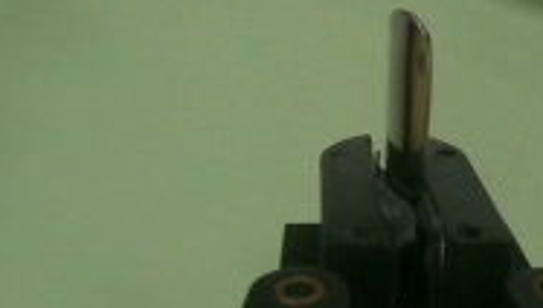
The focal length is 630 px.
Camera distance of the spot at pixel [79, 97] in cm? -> 26.8
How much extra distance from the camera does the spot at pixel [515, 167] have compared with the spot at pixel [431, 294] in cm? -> 10.1
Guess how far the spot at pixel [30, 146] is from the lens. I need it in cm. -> 26.9
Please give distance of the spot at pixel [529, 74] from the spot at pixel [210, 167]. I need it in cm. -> 11.2
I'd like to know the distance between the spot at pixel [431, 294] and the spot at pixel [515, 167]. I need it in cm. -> 11.4
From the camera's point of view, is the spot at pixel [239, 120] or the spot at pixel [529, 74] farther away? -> spot at pixel [239, 120]
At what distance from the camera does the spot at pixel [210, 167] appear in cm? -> 22.7
